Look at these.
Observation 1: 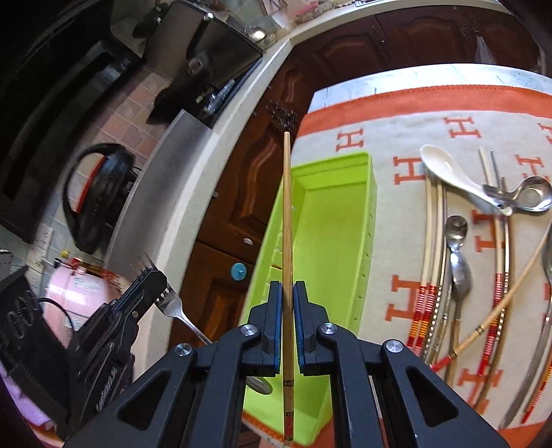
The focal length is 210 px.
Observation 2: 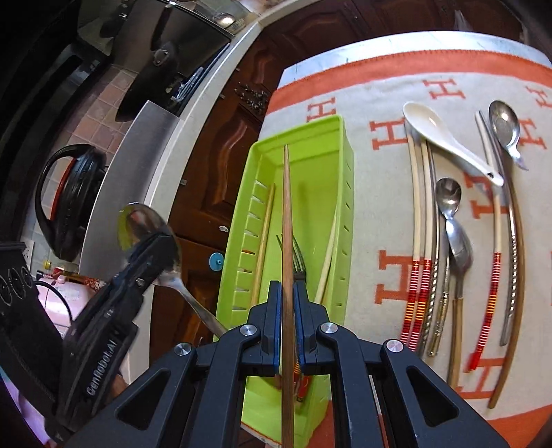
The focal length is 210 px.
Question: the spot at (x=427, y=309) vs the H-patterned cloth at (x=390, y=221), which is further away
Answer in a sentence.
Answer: It's the H-patterned cloth at (x=390, y=221).

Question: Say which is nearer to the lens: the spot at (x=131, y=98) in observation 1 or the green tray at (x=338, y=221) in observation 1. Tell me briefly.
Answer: the green tray at (x=338, y=221) in observation 1

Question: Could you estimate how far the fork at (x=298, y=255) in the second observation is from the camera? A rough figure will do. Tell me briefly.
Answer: Maybe 8 inches.

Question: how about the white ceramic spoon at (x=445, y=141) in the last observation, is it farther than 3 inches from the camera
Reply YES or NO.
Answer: YES

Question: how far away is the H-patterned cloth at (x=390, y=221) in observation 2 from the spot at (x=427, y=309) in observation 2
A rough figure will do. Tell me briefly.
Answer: 3 inches or so.

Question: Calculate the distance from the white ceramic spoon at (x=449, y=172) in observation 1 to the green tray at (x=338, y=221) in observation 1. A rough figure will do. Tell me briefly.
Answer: approx 6 inches

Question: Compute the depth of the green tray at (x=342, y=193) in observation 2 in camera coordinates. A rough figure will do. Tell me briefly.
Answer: Maybe 6 inches.

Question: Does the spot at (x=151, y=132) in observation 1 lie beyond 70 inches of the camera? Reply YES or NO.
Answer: NO

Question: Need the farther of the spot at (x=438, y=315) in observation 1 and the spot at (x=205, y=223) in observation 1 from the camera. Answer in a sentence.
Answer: The more distant is the spot at (x=205, y=223) in observation 1.

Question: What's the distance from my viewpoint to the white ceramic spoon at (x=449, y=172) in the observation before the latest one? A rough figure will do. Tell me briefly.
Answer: Approximately 7 inches.

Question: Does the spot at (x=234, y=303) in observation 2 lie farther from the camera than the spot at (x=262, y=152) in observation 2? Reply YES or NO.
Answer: NO

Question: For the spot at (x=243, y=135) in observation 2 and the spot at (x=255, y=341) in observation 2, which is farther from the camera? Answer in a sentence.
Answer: The farther one is the spot at (x=243, y=135) in observation 2.

